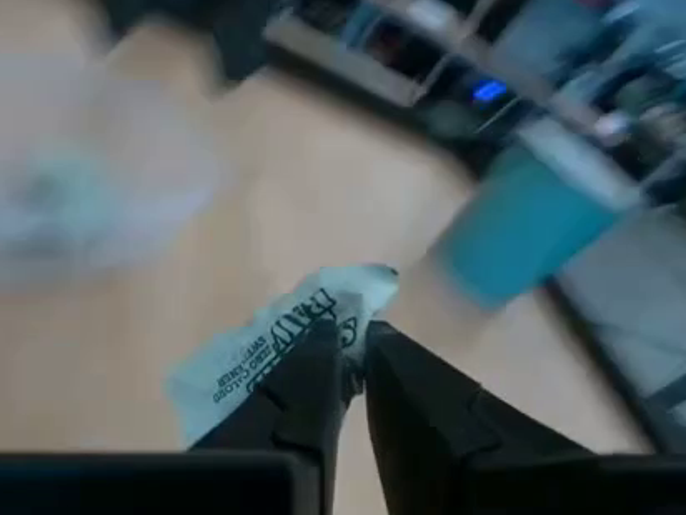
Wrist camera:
(1) depth check: the point at (680, 197) vs the point at (397, 407), which is farther
Solution: point at (680, 197)
(2) Now find how far the point at (603, 299) is from the point at (616, 10). Report lengths in mm. Leave out the unit.
Solution: 1489
(3) How much more distant from the viewpoint is the point at (530, 207) than the point at (312, 514) in mm? Leave out the unit.
Solution: 343
(4) Checking: how far is the point at (680, 197) from the point at (173, 180) in mm? Leave out the unit.
Solution: 5130
(5) What distance separates the point at (616, 10) from the camera in mm? Leave out the unit.
Solution: 2341
(6) Out of the point at (173, 180) and the point at (603, 299), which one is the farther away?
Solution: point at (603, 299)
